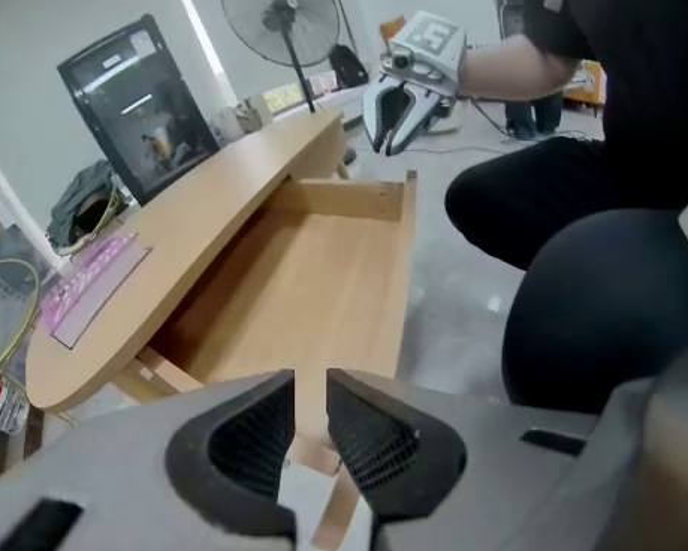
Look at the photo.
distance from camera to point [217, 231]?
A) 1438 millimetres
B) 755 millimetres
C) 397 millimetres
D) 209 millimetres
D) 209 millimetres
which one closer to camera, point [446, 387] or point [476, 292]?
A) point [446, 387]
B) point [476, 292]
A) point [446, 387]
Work out how far point [440, 345] is from the camera's viewpoint.
A) 171 millimetres
B) 305 millimetres
C) 545 millimetres
C) 545 millimetres
I'd like to know the distance between point [440, 345] and point [446, 387].
A) 154 millimetres
B) 228 millimetres
C) 71 millimetres
D) 104 millimetres
D) 104 millimetres
What distance separates point [138, 264] from point [425, 69]?
A) 230 millimetres
B) 443 millimetres
B) 443 millimetres
How far from point [217, 231] is point [512, 292]?
A) 730 millimetres
B) 2056 millimetres
C) 435 millimetres
D) 1225 millimetres
A) 730 millimetres
What distance is point [138, 264] from the camera at?
A) 212 millimetres
B) 109 millimetres
C) 413 millimetres
D) 805 millimetres
A) 212 millimetres
